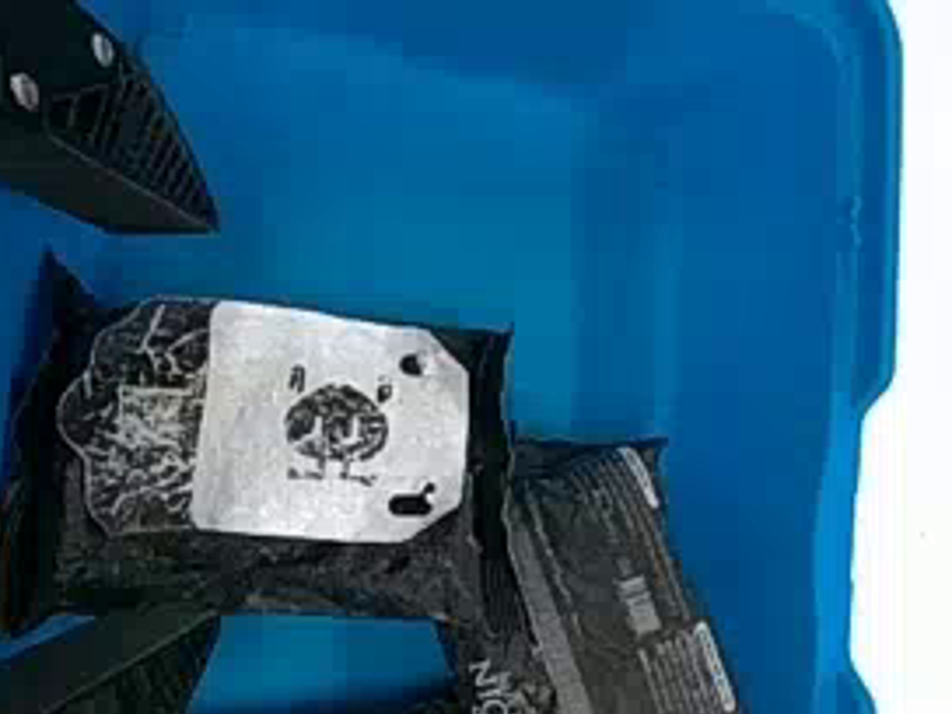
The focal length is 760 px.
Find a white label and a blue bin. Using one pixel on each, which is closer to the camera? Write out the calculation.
White label: at (330, 463), depth ≈ 18.6 cm
Blue bin: at (593, 173), depth ≈ 26.0 cm
Depths: 18.6 < 26.0
Closer: white label
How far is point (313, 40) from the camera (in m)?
0.223
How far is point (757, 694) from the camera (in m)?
0.226
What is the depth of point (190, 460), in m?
0.177
